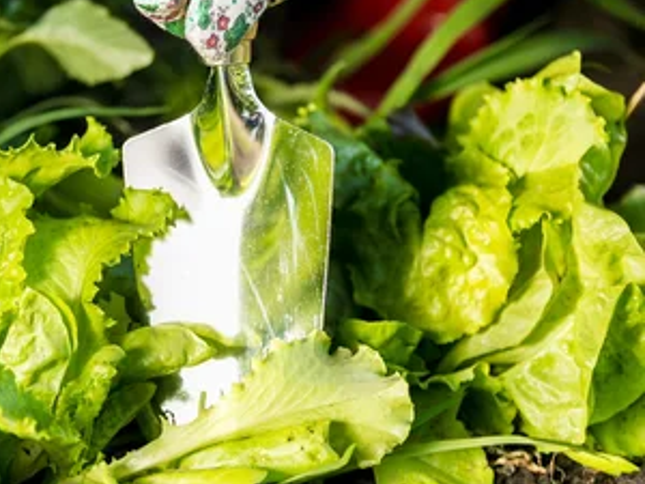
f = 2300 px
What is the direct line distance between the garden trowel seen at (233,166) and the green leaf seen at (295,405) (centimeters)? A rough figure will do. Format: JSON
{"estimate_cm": 11}
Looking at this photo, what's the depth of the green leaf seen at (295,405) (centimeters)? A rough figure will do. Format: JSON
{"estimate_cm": 89}
